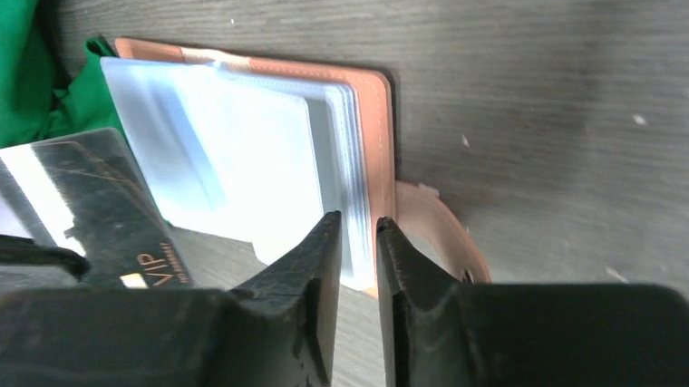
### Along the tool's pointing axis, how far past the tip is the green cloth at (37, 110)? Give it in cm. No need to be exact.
approximately 10 centimetres

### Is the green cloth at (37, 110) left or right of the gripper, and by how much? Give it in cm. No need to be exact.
left: 20 centimetres

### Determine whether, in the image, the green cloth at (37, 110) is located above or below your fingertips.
above

